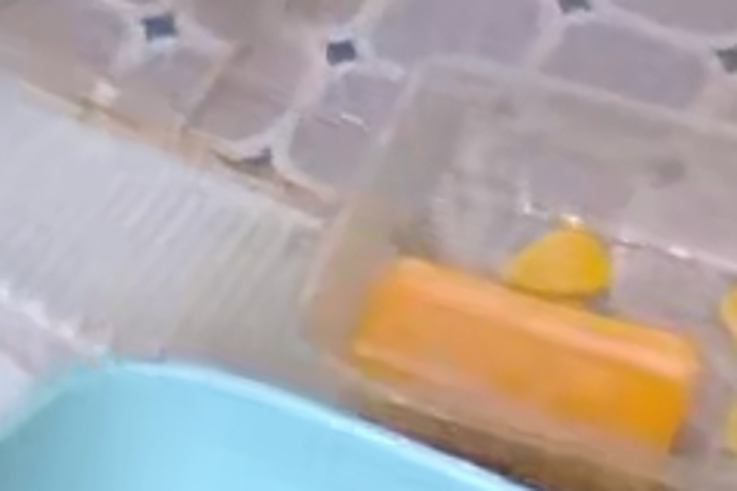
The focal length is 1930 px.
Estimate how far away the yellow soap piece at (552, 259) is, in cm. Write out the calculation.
Opposite edges: (504, 272), (613, 272)
Real size: about 4.3 cm
Size in the image = 613 - 504 = 109 px
Distance = focal length * real size / size in the image = 1930 * 4.3 / 109 = 76.1 cm
